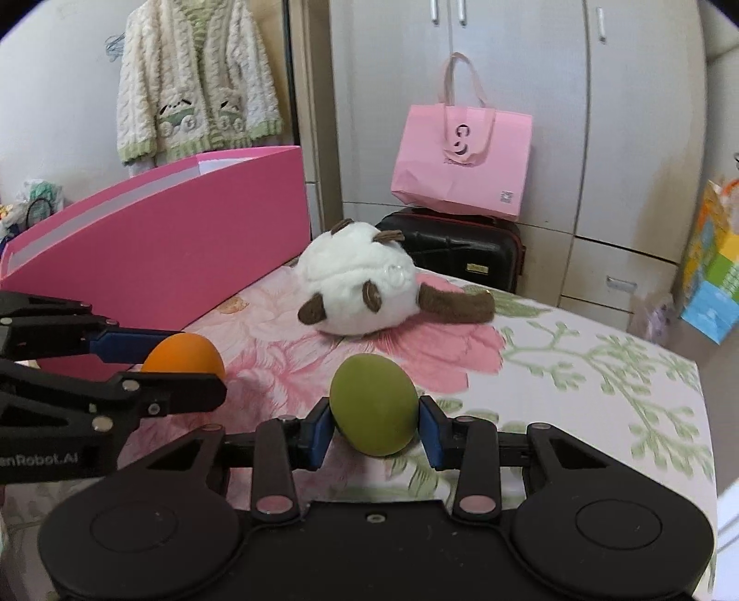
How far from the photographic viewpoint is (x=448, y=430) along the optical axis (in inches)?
4.11

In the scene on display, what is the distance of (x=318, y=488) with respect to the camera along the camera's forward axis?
14.3 cm

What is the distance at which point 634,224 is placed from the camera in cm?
67.9

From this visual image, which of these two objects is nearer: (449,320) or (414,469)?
(414,469)

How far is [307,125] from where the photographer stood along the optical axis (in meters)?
1.036

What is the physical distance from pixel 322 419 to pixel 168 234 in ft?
0.604

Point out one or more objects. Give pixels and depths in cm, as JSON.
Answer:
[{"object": "black suitcase", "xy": [455, 244], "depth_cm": 72.1}, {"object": "orange sponge", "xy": [183, 353], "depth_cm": 13.9}, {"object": "green egg-shaped sponge", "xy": [373, 405], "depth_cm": 12.4}]

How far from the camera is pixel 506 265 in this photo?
0.700m

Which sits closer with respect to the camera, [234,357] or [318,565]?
[318,565]

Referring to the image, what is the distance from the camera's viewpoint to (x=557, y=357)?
0.206m

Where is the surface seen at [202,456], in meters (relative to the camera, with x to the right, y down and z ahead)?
(-0.042, 0.031, 0.072)

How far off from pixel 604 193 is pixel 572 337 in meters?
0.721

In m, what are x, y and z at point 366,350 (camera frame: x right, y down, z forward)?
(-0.005, 0.014, 0.220)

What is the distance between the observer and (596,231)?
0.745 metres

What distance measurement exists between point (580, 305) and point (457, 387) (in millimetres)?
889

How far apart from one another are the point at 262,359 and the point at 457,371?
12.3cm

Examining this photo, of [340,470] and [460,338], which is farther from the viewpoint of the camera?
[460,338]

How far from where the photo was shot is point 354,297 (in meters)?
0.200
